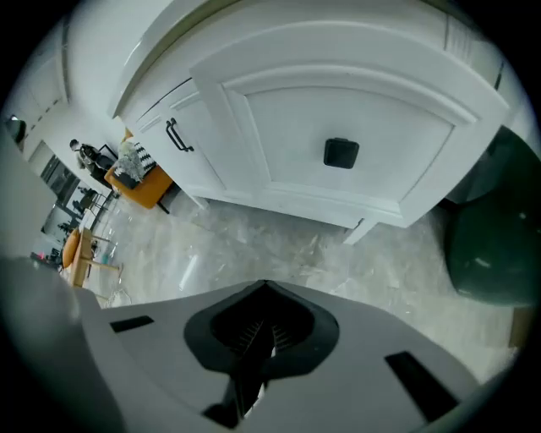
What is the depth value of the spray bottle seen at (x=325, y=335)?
No spray bottle in view, so I can't say.

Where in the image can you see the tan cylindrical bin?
I can't find the tan cylindrical bin in this picture.

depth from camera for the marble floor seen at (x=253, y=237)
69.4cm

